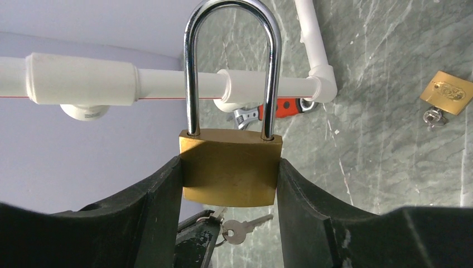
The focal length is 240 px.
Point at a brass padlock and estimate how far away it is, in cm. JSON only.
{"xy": [230, 157], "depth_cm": 13.2}
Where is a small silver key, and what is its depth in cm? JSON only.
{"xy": [242, 228], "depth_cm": 18.3}
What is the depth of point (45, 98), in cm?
15.6
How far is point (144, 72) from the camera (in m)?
0.189
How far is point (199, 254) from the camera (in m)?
0.167
